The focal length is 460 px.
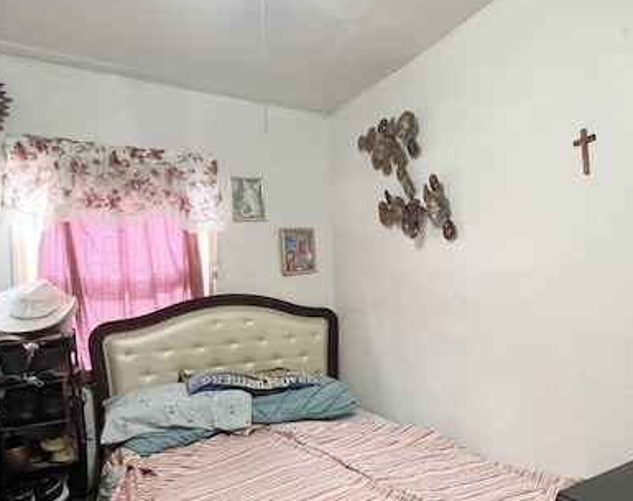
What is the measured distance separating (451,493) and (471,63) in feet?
6.03

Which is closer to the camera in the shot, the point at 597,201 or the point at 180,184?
the point at 597,201

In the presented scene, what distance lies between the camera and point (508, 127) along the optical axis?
1.97 meters

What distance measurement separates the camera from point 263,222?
3061 millimetres

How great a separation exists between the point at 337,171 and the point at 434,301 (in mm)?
1258

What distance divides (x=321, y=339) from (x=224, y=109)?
61.5 inches

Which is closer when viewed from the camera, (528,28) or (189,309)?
(528,28)

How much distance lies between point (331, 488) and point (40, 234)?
196 cm

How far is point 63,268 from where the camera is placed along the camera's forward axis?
254 cm

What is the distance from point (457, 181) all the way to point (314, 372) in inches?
60.1

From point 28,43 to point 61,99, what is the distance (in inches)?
11.3

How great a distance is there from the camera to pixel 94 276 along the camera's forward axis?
262 centimetres

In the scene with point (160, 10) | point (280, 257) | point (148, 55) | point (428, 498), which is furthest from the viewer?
point (280, 257)

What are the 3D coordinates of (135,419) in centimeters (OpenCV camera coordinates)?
(-86, 82, 218)

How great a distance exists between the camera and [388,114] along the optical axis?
8.87 feet

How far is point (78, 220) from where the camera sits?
101 inches

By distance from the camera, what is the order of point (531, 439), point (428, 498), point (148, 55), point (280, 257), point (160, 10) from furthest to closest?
1. point (280, 257)
2. point (148, 55)
3. point (160, 10)
4. point (531, 439)
5. point (428, 498)

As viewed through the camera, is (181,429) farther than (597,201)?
Yes

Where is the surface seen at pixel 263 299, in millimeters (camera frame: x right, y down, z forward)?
(-326, 330, 2938)

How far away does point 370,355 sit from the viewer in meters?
2.80

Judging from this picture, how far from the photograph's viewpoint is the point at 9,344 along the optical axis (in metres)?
2.08

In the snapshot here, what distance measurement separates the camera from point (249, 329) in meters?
2.85

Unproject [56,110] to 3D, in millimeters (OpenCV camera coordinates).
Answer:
(-1331, -695, 2610)
